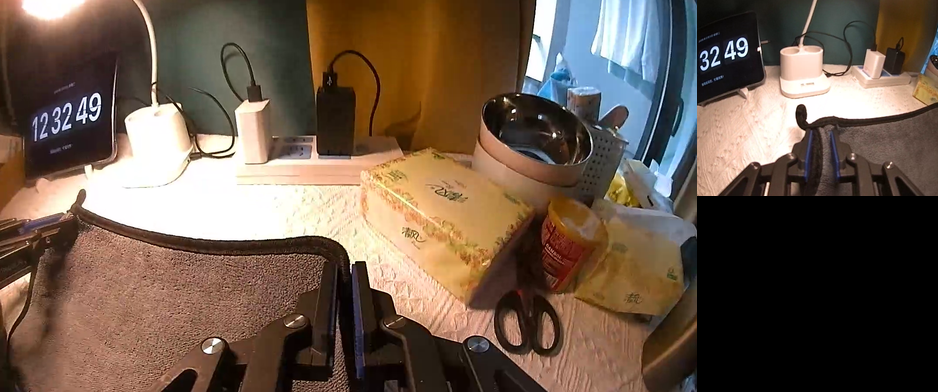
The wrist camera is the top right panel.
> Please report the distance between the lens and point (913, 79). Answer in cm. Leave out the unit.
33.0
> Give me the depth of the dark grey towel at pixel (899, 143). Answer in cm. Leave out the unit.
14.0
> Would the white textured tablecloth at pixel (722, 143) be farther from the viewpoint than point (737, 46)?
No.
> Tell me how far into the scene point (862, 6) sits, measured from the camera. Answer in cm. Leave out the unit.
21.4
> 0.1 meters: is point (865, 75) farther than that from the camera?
Yes.
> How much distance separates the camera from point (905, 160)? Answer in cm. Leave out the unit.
11.7
